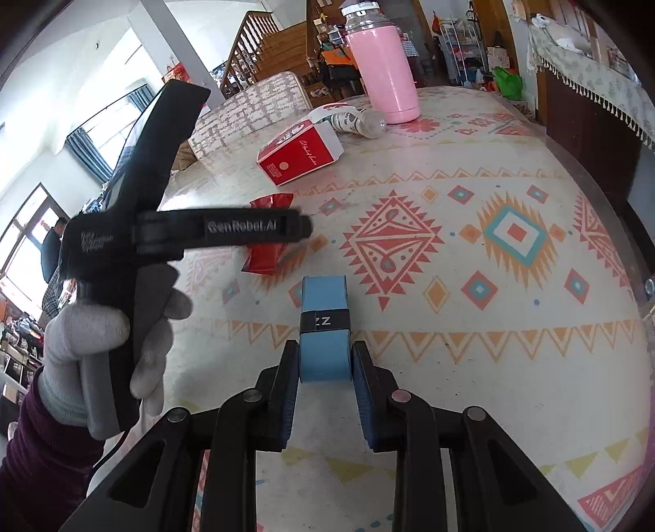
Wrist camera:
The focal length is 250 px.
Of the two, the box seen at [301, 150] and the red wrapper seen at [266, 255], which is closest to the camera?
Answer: the red wrapper
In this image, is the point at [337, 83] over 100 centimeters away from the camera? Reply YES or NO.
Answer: YES
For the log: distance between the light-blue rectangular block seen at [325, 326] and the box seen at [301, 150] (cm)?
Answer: 20.9 centimeters
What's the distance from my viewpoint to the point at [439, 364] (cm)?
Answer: 11.1 centimeters
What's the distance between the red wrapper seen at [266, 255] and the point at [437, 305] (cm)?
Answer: 12.4 centimeters
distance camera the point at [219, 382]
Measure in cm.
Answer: 15.5 centimeters
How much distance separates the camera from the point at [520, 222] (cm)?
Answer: 13.4 centimeters
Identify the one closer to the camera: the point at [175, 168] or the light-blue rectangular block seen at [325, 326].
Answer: the light-blue rectangular block seen at [325, 326]
